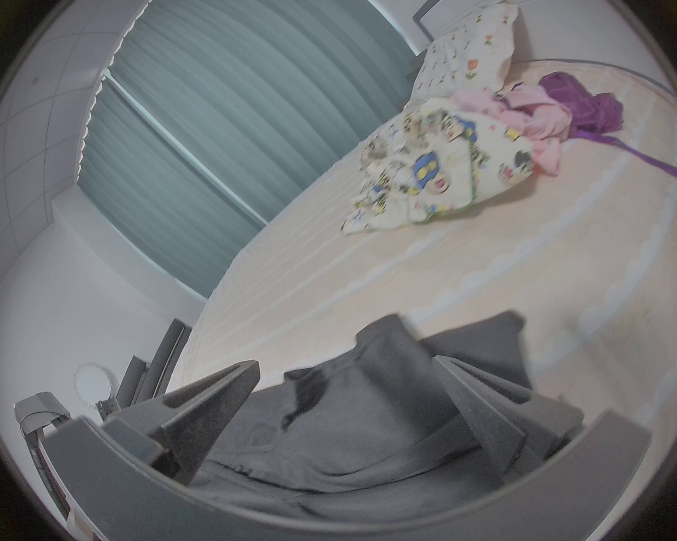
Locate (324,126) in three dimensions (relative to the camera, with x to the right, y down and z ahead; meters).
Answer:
(-0.102, -1.027, 1.151)

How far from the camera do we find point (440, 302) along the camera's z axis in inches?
5.87

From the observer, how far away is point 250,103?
1.00m

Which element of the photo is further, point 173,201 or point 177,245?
point 177,245

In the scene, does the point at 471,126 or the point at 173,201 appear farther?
the point at 173,201

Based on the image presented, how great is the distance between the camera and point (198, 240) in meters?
1.68

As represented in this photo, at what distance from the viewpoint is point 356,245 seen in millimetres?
297

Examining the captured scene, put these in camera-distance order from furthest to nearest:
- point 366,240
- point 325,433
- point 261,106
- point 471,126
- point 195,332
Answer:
point 261,106, point 195,332, point 366,240, point 471,126, point 325,433

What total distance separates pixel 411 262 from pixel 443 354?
0.354ft

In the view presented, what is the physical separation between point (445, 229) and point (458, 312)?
0.10 m

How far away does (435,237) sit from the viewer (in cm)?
19.5

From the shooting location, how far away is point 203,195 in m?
1.40

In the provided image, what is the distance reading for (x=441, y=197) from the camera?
173 millimetres

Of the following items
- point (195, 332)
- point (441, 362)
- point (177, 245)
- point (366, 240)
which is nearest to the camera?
point (441, 362)

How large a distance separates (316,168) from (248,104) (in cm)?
71.1

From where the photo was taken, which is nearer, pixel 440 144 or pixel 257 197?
pixel 440 144

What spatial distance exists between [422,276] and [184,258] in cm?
244.4

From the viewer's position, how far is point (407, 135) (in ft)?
0.71

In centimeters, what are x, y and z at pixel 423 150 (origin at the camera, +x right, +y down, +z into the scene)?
(9.8, -13.9, 18.6)

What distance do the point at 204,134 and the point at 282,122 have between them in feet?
2.11

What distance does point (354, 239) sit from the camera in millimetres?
311

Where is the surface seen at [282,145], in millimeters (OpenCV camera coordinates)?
(-422, -923, 1225)

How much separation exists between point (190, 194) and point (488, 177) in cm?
200.9
